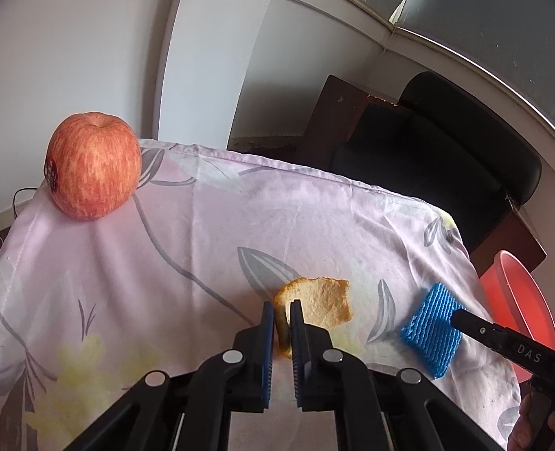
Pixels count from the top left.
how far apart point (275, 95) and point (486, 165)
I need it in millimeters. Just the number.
1067
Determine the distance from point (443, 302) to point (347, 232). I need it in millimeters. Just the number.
121
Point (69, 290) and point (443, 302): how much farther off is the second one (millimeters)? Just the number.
80
